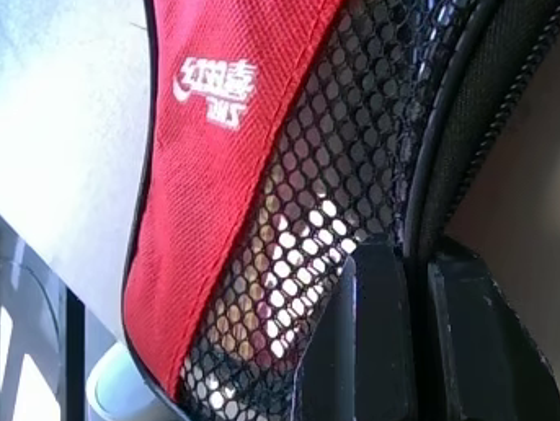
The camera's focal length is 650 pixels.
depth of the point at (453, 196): 0.11 metres
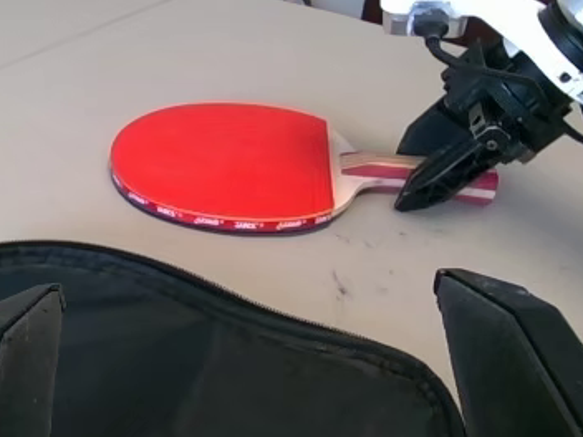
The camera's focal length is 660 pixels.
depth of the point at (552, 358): 0.09 metres
